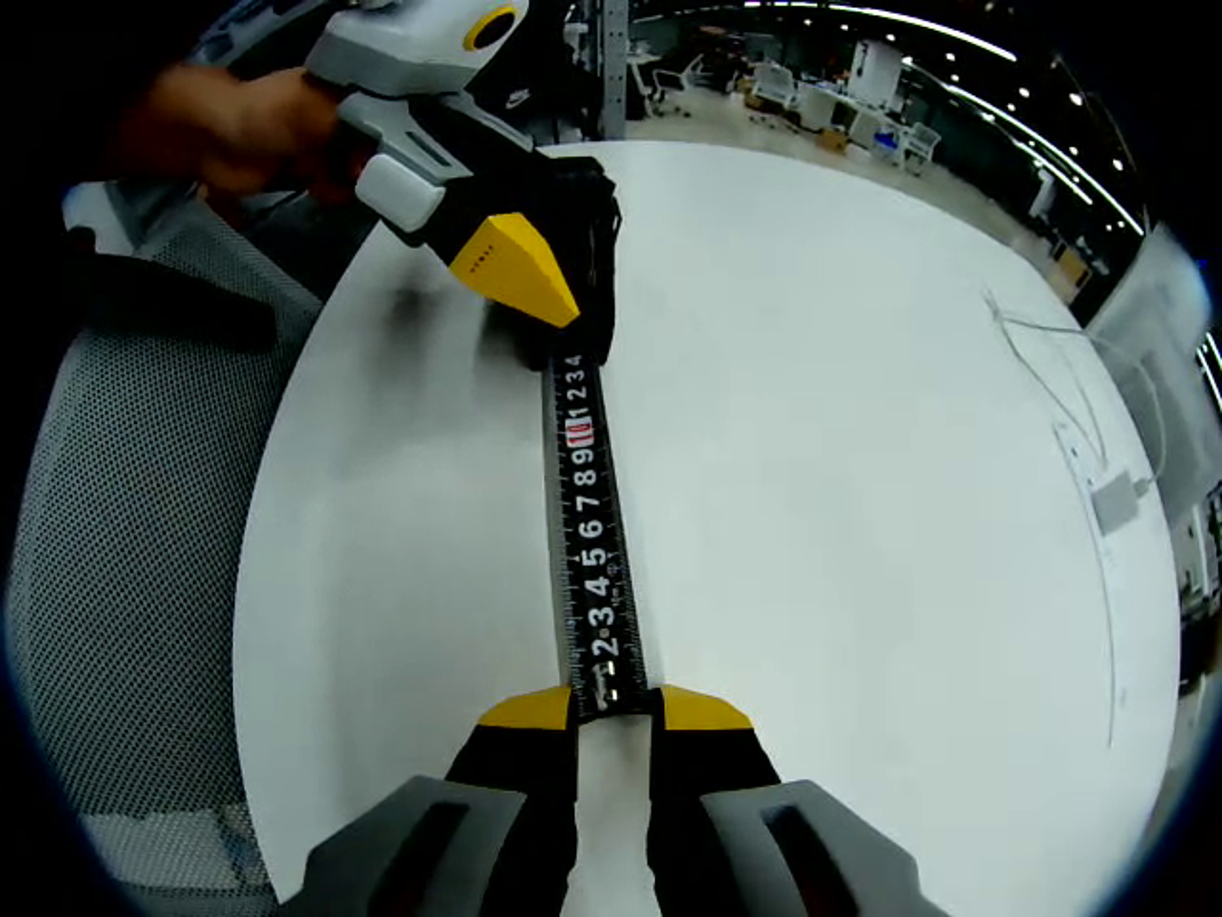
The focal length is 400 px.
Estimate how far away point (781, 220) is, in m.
0.260
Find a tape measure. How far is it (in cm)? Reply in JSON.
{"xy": [608, 682], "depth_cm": 10.7}
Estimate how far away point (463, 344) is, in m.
0.195
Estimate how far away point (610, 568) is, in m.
0.123
